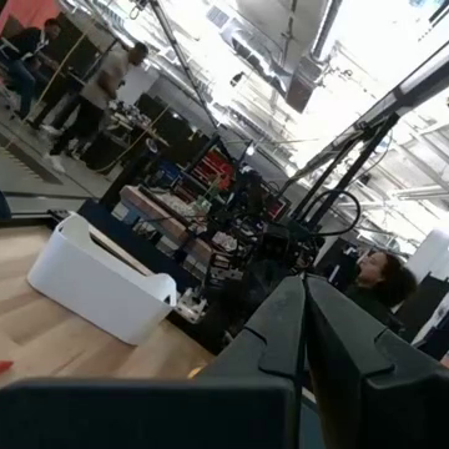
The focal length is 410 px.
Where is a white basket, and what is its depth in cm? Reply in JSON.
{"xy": [125, 299], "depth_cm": 55.2}
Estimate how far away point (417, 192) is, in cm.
491.4
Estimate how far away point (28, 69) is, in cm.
442.8
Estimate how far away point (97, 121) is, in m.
4.842
